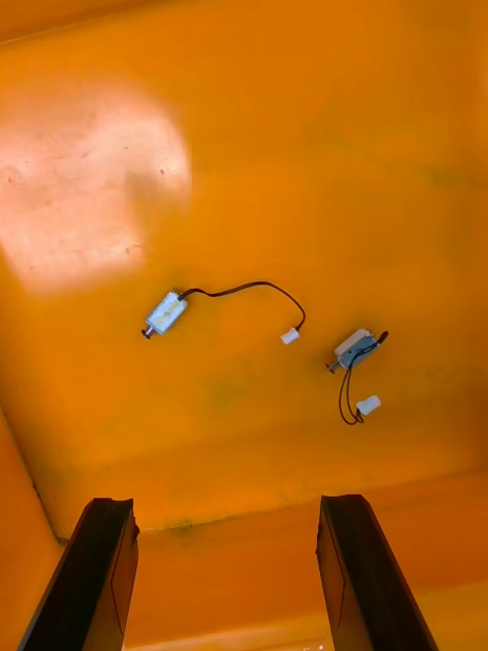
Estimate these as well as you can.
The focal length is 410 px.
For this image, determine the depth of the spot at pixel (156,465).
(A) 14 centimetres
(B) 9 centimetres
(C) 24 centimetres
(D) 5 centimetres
(C)
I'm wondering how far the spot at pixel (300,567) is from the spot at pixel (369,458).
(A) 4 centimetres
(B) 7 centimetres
(B)
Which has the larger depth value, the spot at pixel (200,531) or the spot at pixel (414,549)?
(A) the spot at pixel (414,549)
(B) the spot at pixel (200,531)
(B)
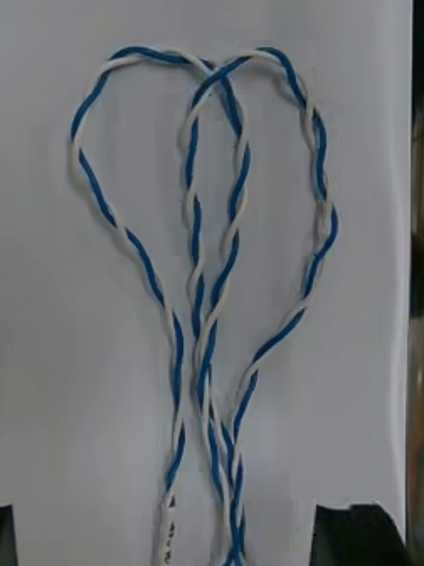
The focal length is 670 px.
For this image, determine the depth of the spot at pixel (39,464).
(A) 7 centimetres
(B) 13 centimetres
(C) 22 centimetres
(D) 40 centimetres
(B)
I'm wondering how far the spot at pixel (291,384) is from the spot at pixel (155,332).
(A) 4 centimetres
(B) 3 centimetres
(B)
